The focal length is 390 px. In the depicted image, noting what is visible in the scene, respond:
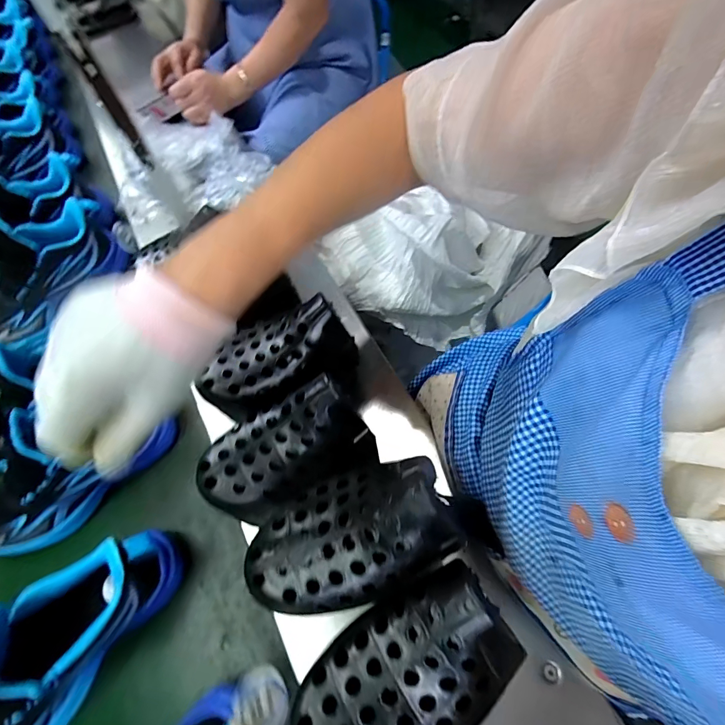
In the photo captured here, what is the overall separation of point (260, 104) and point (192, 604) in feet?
3.46

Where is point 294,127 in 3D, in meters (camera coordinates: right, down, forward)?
(-0.142, -0.489, 0.801)

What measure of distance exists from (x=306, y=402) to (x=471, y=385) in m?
0.19

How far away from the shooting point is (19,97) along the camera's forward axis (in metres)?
0.73

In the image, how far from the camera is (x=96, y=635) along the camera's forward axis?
329 mm

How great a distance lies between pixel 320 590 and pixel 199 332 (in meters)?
0.17

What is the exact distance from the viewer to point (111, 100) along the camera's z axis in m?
0.43

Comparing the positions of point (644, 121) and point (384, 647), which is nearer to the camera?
point (644, 121)

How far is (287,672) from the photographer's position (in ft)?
1.18

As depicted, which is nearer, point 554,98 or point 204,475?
point 554,98

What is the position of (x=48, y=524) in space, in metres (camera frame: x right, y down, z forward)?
(-0.343, 0.177, 0.421)

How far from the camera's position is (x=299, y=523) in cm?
26.6

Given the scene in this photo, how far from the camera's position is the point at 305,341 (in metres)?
0.35

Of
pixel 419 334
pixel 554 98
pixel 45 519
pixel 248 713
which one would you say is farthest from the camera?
pixel 419 334

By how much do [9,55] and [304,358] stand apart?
1.03 m

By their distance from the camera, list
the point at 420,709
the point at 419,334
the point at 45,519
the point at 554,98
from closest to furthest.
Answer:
the point at 554,98 → the point at 420,709 → the point at 45,519 → the point at 419,334

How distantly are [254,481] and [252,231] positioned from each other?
0.691 ft

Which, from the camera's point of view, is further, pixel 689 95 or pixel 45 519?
pixel 45 519

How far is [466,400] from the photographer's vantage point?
0.41 metres

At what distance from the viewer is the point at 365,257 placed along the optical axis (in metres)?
0.69

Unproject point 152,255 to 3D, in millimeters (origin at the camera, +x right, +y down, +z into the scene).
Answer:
(-252, -128, 462)

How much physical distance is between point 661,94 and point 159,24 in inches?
58.32

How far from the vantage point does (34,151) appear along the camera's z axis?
0.70 m
